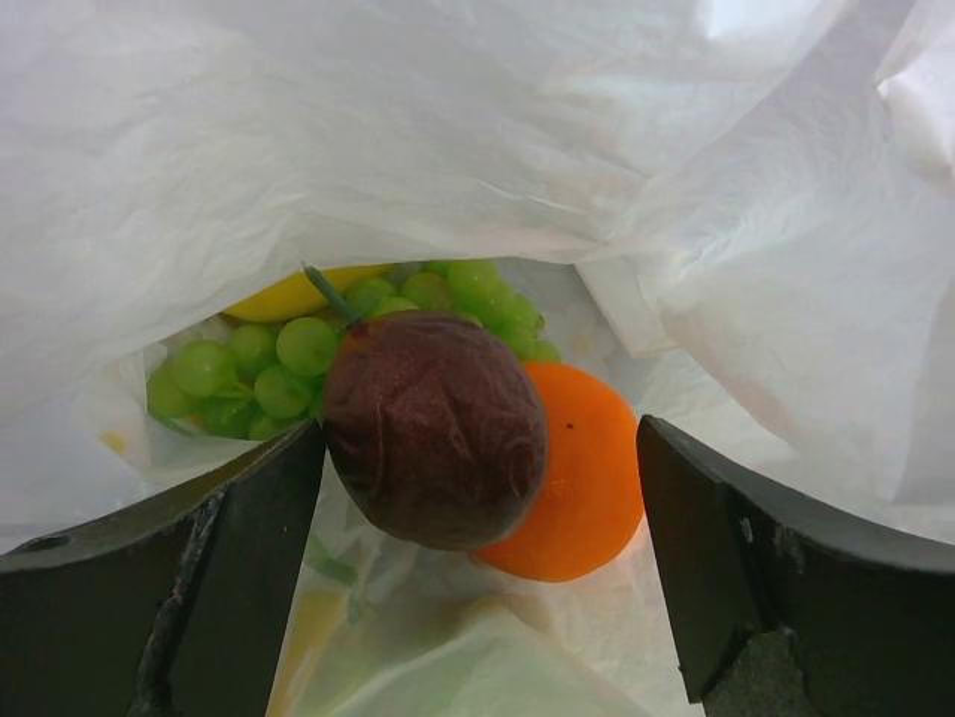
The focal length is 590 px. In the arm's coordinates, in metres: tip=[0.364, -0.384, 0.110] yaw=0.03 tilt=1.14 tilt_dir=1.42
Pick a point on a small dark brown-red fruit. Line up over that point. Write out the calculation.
Small dark brown-red fruit: pixel (434, 424)
Spot straight below the gripper: (479, 433)
Gap right in the picture ≈ -0.016 m
Gap up in the picture ≈ 0.000 m
Picture right, in the arm's axes = (cos(yaw), sin(yaw)) = (cos(0.03), sin(0.03)) = (1.000, 0.030)
Picture up, in the arm's axes = (-sin(yaw), cos(yaw)) = (-0.030, 1.000)
Move = gap right × picture right + gap up × picture up = -0.016 × (1.000, 0.030) + 0.000 × (-0.030, 1.000) = (-0.016, 0.000) m
New position = tip + move = (0.364, -0.384) + (-0.016, 0.000) = (0.348, -0.384) m
Length of the move = √((-0.016)² + 0.000²) = 0.016 m
Already lined up (within 0.02 m)? 0.016 < 0.02, so yes
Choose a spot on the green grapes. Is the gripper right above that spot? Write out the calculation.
Green grapes: pixel (269, 374)
Spot straight below the gripper: (479, 433)
Gap right in the picture ≈ -0.050 m
Gap up in the picture ≈ 0.021 m
Picture right, in the arm's axes = (cos(yaw), sin(yaw)) = (cos(0.03), sin(0.03)) = (1.000, 0.030)
Picture up, in the arm's axes = (-sin(yaw), cos(yaw)) = (-0.030, 1.000)
Move = gap right × picture right + gap up × picture up = -0.050 × (1.000, 0.030) + 0.021 × (-0.030, 1.000) = (-0.051, 0.019) m
New position = tip + move = (0.364, -0.384) + (-0.051, 0.019) = (0.313, -0.365) m
Length of the move = √((-0.051)² + 0.019²) = 0.054 m
Lined up (within 0.02 m)? 0.054 ≥ 0.02, so no
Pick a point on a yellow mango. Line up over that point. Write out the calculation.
Yellow mango: pixel (293, 298)
Spot straight below the gripper: (479, 433)
Gap right in the picture ≈ -0.045 m
Gap up in the picture ≈ 0.045 m
Picture right, in the arm's axes = (cos(yaw), sin(yaw)) = (cos(0.03), sin(0.03)) = (1.000, 0.030)
Picture up, in the arm's axes = (-sin(yaw), cos(yaw)) = (-0.030, 1.000)
Move = gap right × picture right + gap up × picture up = -0.045 × (1.000, 0.030) + 0.045 × (-0.030, 1.000) = (-0.046, 0.044) m
New position = tip + move = (0.364, -0.384) + (-0.046, 0.044) = (0.318, -0.340) m
Length of the move = √((-0.046)² + 0.044²) = 0.064 m
Already lined up (within 0.02 m)? 0.064 ≥ 0.02, so no
